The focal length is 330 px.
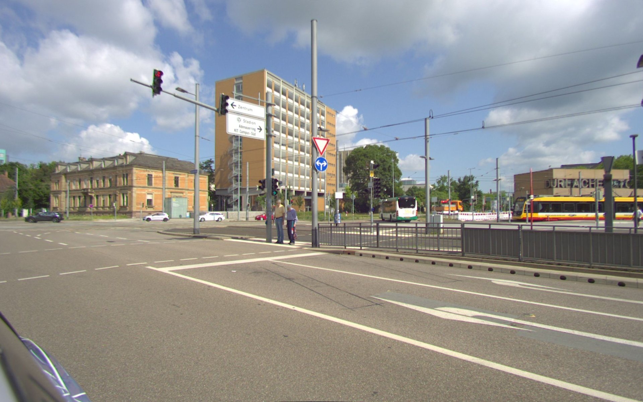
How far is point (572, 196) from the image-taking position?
45.1 meters

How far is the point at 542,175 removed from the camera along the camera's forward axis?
53495 mm

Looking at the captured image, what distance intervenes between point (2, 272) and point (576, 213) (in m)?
55.6

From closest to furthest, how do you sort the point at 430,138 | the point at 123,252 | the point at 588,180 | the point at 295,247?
the point at 123,252, the point at 295,247, the point at 430,138, the point at 588,180

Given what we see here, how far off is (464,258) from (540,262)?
5.84 feet

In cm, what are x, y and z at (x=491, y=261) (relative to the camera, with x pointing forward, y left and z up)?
(898, -470, -160)

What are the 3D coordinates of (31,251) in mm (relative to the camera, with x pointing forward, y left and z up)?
(12079, 10313, -1813)

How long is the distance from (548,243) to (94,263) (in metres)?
11.7

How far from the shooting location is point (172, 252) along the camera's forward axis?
1150cm

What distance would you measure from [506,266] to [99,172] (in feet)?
287

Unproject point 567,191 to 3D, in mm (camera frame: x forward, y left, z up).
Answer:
(51410, -38669, 1240)

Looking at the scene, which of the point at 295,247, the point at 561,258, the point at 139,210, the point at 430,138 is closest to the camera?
the point at 561,258

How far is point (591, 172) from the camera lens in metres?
51.8

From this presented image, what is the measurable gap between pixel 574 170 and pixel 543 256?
55485 millimetres

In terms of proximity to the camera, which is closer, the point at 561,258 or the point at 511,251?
the point at 561,258

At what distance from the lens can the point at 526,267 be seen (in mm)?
8359

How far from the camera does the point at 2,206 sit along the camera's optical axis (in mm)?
78152

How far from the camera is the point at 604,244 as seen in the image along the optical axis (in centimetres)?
756

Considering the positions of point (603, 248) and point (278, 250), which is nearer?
point (603, 248)

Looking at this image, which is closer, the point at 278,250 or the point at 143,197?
the point at 278,250

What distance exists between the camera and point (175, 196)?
253ft

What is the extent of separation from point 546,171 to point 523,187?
5.71 metres

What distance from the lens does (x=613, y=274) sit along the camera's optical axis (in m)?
7.29
